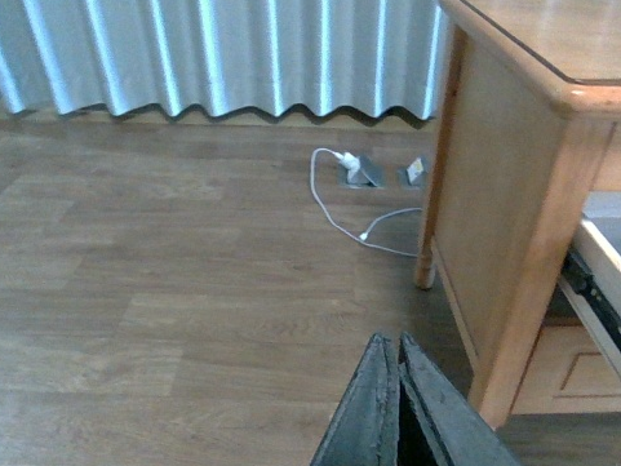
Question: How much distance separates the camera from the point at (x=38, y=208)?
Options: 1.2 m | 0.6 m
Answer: 1.2 m

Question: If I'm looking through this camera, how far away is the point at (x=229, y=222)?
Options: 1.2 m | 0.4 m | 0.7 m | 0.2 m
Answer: 1.2 m

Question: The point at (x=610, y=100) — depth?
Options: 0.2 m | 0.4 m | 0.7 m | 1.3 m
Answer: 0.4 m

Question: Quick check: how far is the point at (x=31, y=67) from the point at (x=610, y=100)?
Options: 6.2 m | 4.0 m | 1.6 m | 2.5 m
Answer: 1.6 m

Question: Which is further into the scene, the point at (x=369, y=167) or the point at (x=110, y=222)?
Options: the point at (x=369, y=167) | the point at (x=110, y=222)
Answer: the point at (x=369, y=167)

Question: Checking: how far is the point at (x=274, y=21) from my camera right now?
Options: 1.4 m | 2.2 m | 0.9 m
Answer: 1.4 m

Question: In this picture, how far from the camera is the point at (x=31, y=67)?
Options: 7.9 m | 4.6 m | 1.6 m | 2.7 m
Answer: 1.6 m

